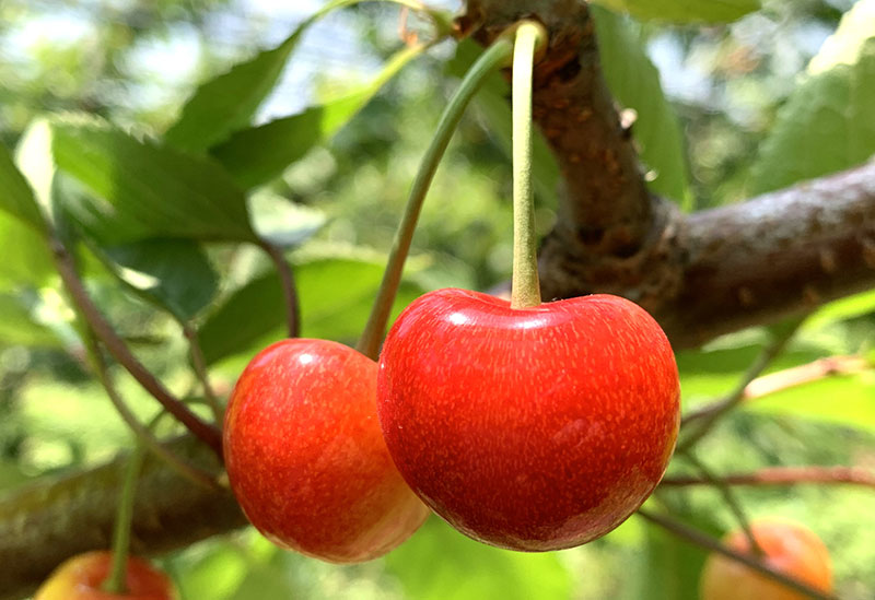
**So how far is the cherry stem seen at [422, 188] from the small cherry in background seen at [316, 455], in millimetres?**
26 millimetres

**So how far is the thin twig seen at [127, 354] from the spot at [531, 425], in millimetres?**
57 millimetres

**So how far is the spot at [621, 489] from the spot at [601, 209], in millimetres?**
50 millimetres

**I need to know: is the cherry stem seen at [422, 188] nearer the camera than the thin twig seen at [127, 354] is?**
yep

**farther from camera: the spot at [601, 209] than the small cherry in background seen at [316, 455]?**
yep

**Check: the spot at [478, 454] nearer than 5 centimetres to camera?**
nope

